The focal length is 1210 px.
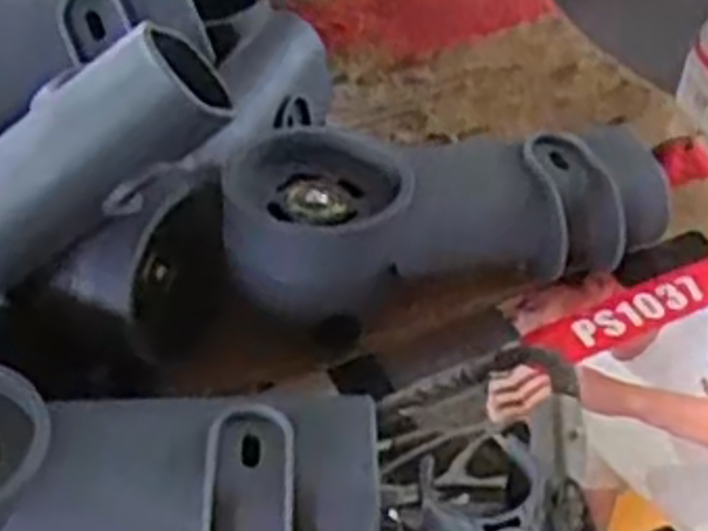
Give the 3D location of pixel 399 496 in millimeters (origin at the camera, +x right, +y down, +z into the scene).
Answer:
(15, 74, 389)

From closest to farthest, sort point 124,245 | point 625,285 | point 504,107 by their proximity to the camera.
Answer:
1. point 124,245
2. point 625,285
3. point 504,107

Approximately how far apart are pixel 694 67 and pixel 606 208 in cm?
71.1

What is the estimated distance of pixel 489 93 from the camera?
559 mm

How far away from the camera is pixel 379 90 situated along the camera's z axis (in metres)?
0.58

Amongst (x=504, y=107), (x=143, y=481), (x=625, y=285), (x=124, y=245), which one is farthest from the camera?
(x=504, y=107)

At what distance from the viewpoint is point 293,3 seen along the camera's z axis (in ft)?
2.18

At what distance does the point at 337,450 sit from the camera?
0.36 metres

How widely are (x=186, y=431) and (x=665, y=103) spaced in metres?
0.28

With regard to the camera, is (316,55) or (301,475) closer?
(301,475)

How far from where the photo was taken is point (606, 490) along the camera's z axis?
0.38 meters

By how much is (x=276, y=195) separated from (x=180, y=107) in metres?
0.09

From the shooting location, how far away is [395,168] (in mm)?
440

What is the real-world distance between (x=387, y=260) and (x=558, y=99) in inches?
6.61

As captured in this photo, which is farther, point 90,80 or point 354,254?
point 354,254

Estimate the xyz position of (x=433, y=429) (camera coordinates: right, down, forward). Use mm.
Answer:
(27, 56, 411)

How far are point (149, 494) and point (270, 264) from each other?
9.7cm

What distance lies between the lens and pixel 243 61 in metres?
0.48

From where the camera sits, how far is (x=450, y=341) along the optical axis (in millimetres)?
442

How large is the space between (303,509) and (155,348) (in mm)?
92

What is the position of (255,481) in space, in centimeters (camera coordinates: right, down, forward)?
(-2.9, 6.3, 35.2)

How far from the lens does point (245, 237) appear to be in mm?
409

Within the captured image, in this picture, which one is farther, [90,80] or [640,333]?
[640,333]
